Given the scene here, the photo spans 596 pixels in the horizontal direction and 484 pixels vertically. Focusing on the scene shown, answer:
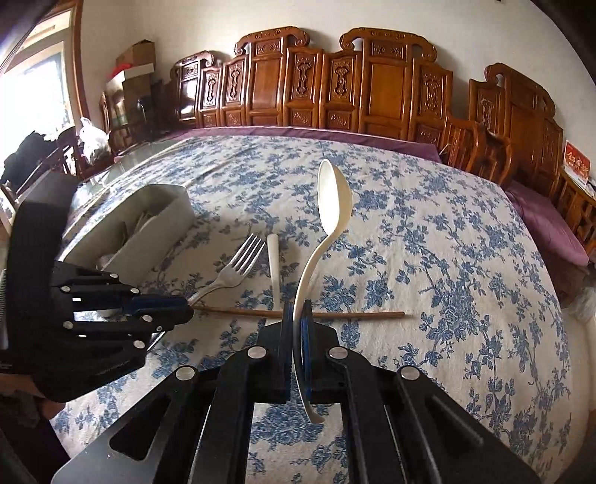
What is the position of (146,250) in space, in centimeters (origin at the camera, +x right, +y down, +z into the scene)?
(-18.3, -0.1, 23.8)

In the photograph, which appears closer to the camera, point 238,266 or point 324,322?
point 324,322

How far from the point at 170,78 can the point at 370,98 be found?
162.6 centimetres

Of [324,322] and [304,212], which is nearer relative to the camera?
[324,322]

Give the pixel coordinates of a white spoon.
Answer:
[332,197]

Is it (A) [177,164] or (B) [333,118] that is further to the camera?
(B) [333,118]

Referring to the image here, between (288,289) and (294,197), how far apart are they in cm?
17.7

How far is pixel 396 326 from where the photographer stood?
0.625 feet

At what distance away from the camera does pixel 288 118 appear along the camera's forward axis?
1.190 meters

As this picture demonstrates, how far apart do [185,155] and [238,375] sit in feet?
2.242

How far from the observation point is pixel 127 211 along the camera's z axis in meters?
0.297

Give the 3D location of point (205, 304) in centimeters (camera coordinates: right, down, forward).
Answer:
(-9.2, 5.4, 21.5)

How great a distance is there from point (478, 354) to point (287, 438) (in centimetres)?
18.9

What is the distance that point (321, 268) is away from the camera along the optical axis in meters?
0.246

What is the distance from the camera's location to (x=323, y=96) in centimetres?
104.4

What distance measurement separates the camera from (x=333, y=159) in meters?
0.473

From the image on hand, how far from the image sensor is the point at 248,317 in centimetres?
20.6

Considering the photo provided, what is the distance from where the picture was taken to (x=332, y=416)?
5.41 inches
